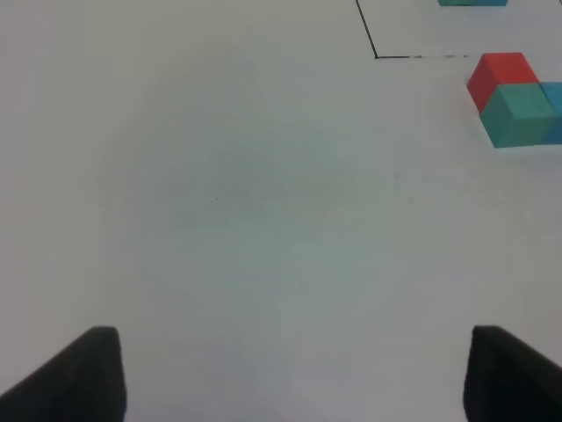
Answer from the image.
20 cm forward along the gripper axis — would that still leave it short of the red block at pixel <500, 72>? Yes
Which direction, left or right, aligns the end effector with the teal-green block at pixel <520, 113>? Right
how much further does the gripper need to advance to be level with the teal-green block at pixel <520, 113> Roughly 35.1 cm
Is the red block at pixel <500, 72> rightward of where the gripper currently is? Yes
